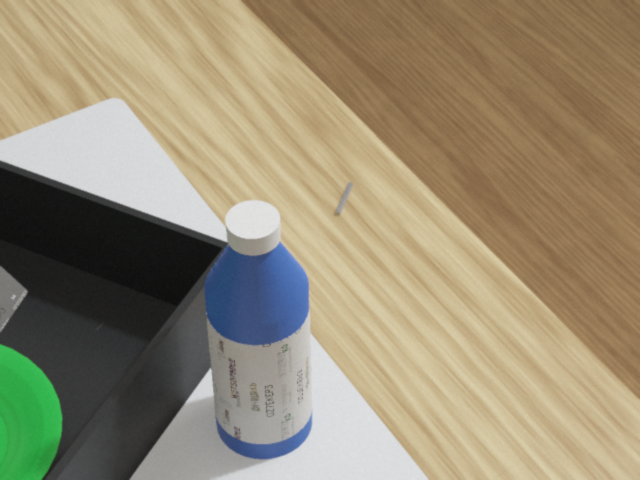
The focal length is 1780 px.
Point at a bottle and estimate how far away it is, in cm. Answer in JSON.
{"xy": [259, 337], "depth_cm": 99.9}
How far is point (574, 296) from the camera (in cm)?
225.8
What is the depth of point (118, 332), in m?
1.148
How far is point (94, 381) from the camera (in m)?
1.119
